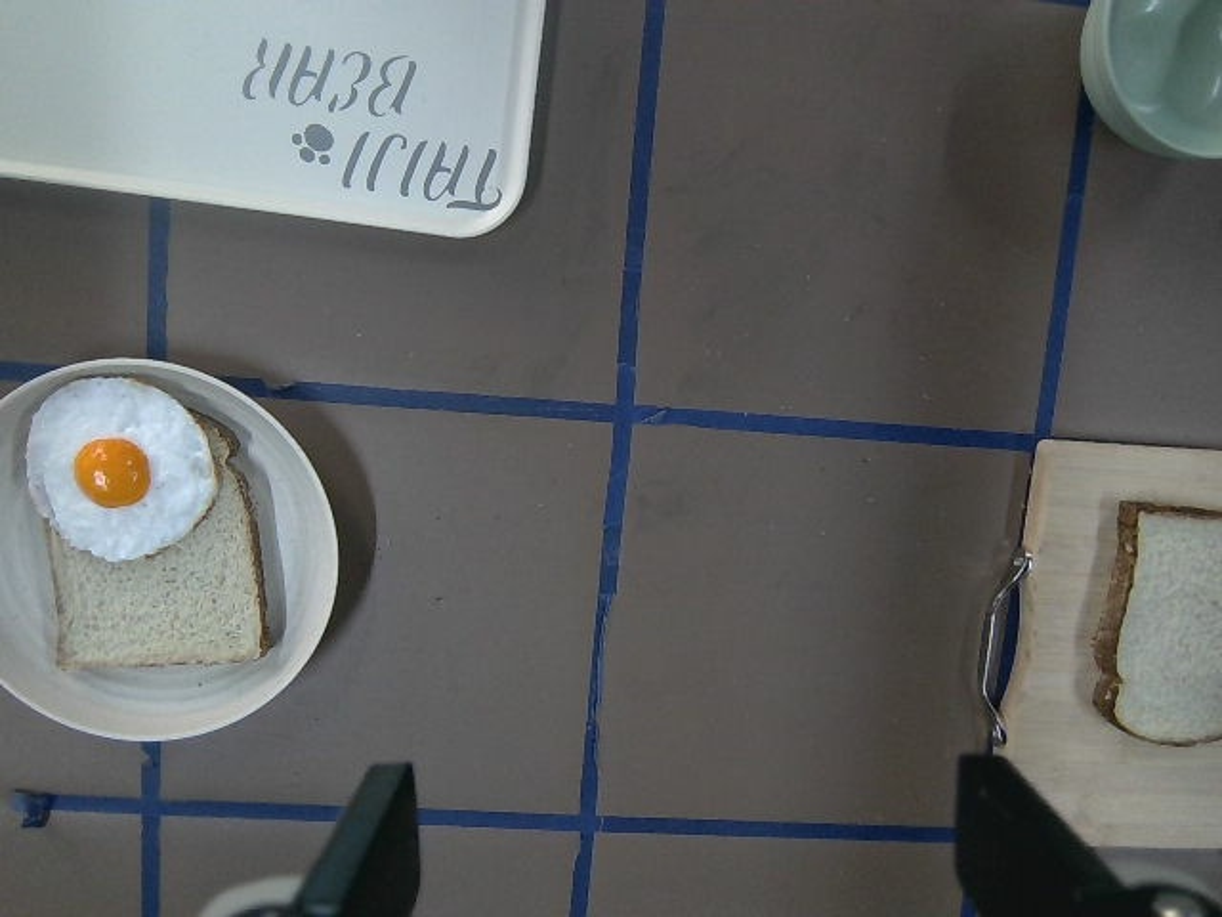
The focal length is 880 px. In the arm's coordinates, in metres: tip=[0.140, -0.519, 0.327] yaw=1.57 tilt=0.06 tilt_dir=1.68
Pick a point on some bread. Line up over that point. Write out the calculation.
Bread: at (1159, 629)
Spot straight below the gripper: (601, 513)
Offset right in the image: about 0.312 m
Offset up in the image: about -0.072 m
Image right, in the arm's axes = (cos(yaw), sin(yaw)) = (cos(1.57), sin(1.57)) = (0.001, 1.000)
Image up, in the arm's axes = (-sin(yaw), cos(yaw)) = (-1.000, 0.001)
Move = offset right * image right + offset up * image up = 0.312 * (0.001, 1.000) + (-0.072) * (-1.000, 0.001) = (0.072, 0.312) m
Target = tip + move = (0.140, -0.519) + (0.072, 0.312) = (0.212, -0.207) m
Distance to move = sqrt(0.072^2 + 0.312^2) = 0.320 m
Lined up before moving (within 0.02 m)? 0.320 >= 0.02, so no
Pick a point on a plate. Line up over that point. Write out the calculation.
Plate: at (176, 702)
Spot straight below the gripper: (601, 513)
Offset right in the image: about -0.231 m
Offset up in the image: about -0.096 m
Image right, in the arm's axes = (cos(yaw), sin(yaw)) = (cos(1.57), sin(1.57)) = (0.001, 1.000)
Image up, in the arm's axes = (-sin(yaw), cos(yaw)) = (-1.000, 0.001)
Move = offset right * image right + offset up * image up = -0.231 * (0.001, 1.000) + (-0.096) * (-1.000, 0.001) = (0.096, -0.231) m
Target = tip + move = (0.140, -0.519) + (0.096, -0.231) = (0.236, -0.750) m
Distance to move = sqrt(0.096^2 + (-0.231)^2) = 0.250 m
Lined up before moving (within 0.02 m)? 0.250 >= 0.02, so no
